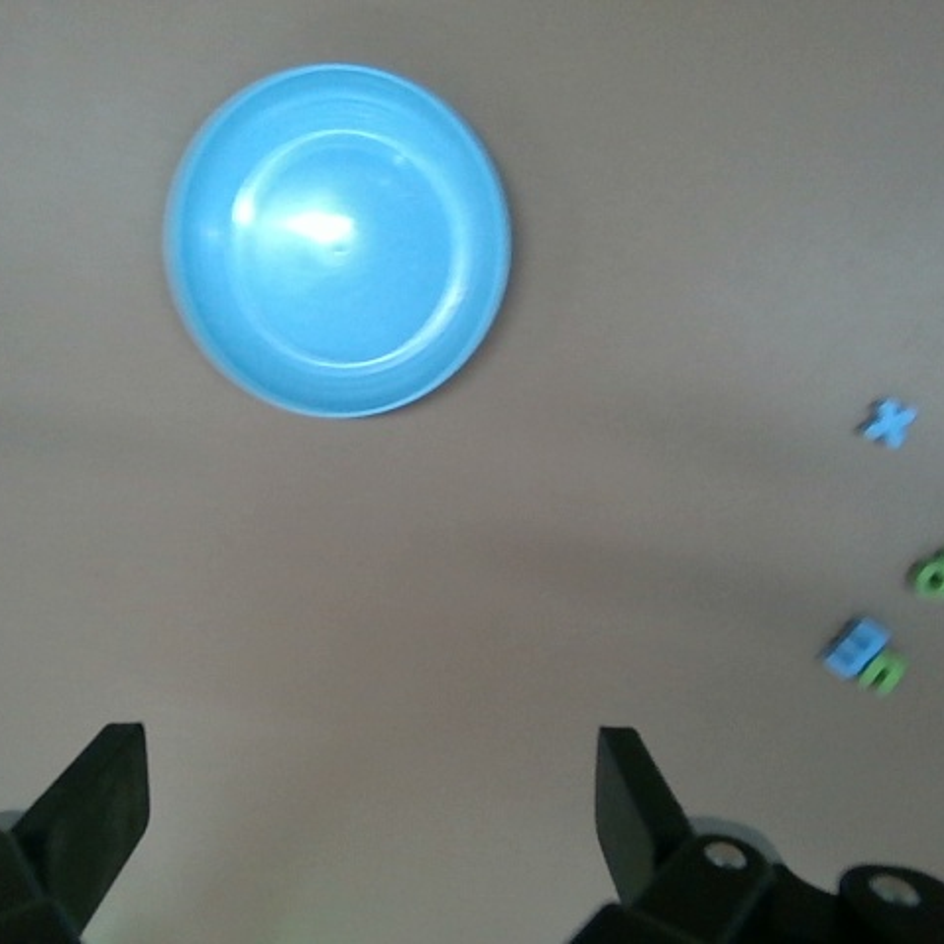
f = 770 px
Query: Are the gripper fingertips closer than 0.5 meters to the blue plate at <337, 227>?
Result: yep
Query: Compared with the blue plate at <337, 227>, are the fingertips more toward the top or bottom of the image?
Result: bottom
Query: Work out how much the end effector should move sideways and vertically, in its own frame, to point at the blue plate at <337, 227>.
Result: left 0.040 meters / up 0.189 meters
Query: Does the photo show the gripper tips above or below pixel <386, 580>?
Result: below
